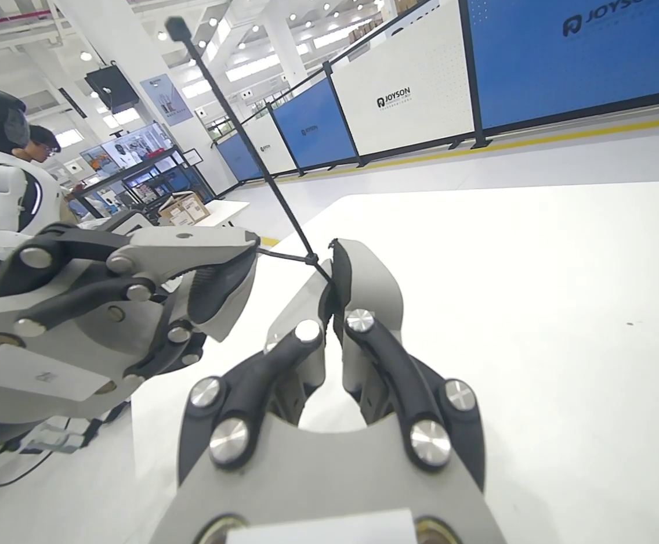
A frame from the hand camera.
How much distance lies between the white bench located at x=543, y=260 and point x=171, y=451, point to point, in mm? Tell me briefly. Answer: They're about 449 mm apart.
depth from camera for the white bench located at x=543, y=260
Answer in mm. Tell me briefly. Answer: It's 254 mm away.
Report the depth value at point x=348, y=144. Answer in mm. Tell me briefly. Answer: About 2648 mm.
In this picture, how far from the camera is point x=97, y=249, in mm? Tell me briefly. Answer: Looks like 141 mm.
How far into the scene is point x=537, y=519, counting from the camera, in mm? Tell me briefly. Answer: The depth is 144 mm.
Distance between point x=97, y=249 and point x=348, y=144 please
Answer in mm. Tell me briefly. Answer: About 2864 mm, straight-line.
